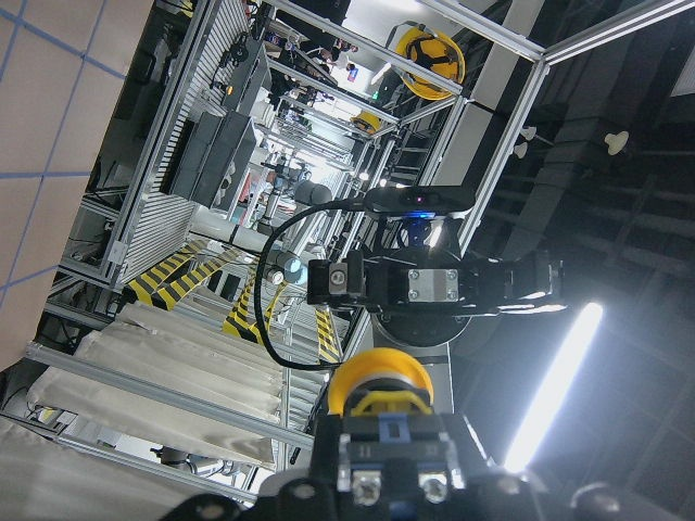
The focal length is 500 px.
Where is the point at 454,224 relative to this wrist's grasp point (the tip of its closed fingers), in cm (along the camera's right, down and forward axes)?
(6.7, -8.7, 22.5)

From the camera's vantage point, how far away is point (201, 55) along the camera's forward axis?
1747 mm

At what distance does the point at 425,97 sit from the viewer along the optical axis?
186.9 cm

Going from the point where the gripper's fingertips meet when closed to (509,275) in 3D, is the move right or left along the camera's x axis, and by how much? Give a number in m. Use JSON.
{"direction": "right", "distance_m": 0.076}

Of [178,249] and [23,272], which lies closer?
[23,272]

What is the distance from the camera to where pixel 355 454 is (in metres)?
0.128

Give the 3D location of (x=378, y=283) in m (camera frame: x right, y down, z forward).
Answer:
(0.017, 0.013, 0.304)

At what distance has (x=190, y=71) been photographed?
1.728m

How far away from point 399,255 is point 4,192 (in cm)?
82.5

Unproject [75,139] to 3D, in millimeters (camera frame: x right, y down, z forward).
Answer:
(-576, -258, 1052)

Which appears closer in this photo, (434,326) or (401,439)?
(401,439)

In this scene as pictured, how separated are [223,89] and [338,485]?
7.496ft

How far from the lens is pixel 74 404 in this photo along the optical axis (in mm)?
2200

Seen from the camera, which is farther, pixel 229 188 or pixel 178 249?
pixel 178 249

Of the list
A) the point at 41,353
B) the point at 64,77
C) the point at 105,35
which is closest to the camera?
the point at 64,77

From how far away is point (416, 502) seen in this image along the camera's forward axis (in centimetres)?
12.0

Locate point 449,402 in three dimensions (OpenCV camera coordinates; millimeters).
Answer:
(93, 132, 475)

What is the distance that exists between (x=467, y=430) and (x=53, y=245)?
124.4 centimetres

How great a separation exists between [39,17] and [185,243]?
221.8cm

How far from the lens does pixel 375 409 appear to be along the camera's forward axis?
0.153 meters

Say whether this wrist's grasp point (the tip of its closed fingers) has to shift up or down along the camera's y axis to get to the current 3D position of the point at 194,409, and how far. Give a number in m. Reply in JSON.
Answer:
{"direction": "down", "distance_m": 0.366}

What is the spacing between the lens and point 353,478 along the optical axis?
0.402ft

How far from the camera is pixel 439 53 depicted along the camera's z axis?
186.2 cm

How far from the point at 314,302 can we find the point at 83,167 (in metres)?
1.064

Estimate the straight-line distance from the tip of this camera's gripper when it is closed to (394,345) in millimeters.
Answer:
274

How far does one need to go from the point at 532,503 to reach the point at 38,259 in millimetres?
1237

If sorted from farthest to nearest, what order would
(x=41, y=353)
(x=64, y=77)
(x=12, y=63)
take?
(x=41, y=353) → (x=64, y=77) → (x=12, y=63)
